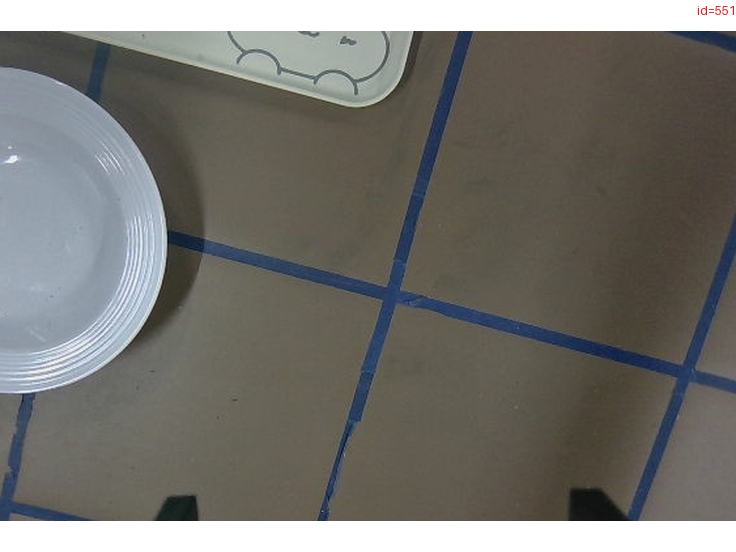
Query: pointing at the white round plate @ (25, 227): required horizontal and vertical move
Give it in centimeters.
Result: Move the gripper 23.8 centimeters to the left and 7.5 centimeters up.
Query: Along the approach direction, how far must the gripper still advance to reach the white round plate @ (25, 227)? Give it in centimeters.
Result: Approximately 28.8 centimeters.
